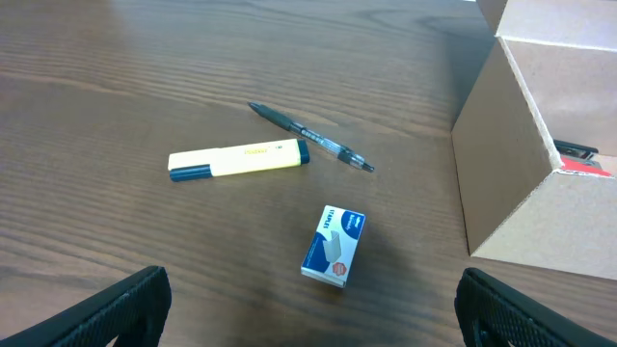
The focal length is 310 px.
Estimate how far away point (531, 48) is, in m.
0.23
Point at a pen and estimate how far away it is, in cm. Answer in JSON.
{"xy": [345, 154], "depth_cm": 27.8}
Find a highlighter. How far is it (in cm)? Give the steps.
Position in the image: (277, 154)
Edge pixels: (168, 168), (307, 151)
Apparent size = √((307 - 168)² + (168 - 151)²) = 140 px
Real size ≈ 11.6 cm
Distance = focal length · real size / apparent size = 310 · 11.6 / 140 = 25.7 cm
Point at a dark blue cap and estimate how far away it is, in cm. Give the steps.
Position in the image: (194, 173)
Edge pixels: (170, 176), (210, 170)
Apparent size = √((210 - 170)² + (176 - 170)²) = 40 px
Real size ≈ 3.2 cm
Distance = focal length · real size / apparent size = 310 · 3.2 / 40 = 24.8 cm
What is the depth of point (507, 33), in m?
0.23
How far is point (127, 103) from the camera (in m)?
0.32
